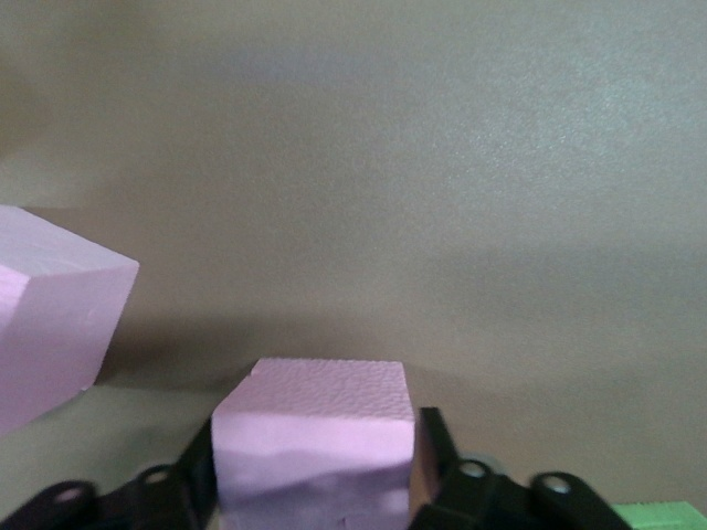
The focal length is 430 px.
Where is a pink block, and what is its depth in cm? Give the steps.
Pixel: (315, 433)
Edges: (213, 444), (412, 444)
Span in the image = 412 - 213 = 199 px
Actual span: about 5.8 cm
Depth = focal length * actual span / span in the image = 430 * 5.8 / 199 = 12.5 cm
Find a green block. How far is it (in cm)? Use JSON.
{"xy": [676, 510], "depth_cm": 17.8}
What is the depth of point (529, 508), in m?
0.103
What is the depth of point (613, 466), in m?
0.181
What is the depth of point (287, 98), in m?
0.175
